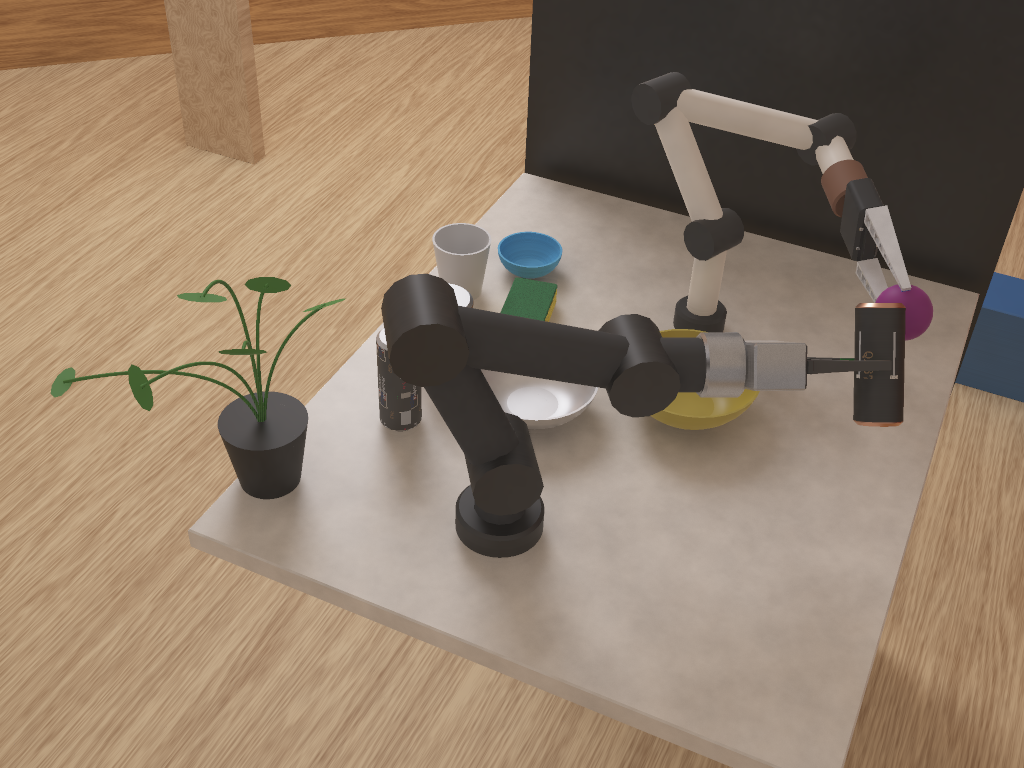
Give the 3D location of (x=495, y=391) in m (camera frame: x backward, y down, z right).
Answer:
(-1.557, 0.010, -0.021)

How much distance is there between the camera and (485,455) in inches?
49.94

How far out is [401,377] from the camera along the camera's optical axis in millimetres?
1164

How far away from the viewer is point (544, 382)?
158.1cm

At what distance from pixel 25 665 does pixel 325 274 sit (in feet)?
4.467

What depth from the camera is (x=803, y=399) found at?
158.1 centimetres

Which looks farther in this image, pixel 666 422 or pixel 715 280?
pixel 715 280

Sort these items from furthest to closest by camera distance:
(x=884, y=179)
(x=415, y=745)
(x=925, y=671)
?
1. (x=925, y=671)
2. (x=415, y=745)
3. (x=884, y=179)

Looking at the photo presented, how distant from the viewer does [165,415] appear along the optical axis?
9.149 feet

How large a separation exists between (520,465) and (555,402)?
0.965 feet

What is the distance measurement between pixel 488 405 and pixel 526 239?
619mm

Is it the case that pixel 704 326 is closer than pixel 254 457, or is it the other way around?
pixel 254 457

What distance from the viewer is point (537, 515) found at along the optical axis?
135.3cm

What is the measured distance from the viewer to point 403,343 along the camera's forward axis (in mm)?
1138

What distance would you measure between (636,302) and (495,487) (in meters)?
0.544

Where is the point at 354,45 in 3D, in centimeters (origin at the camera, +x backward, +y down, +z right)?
(-437.0, -123.0, -57.2)

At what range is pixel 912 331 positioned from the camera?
1.378 metres
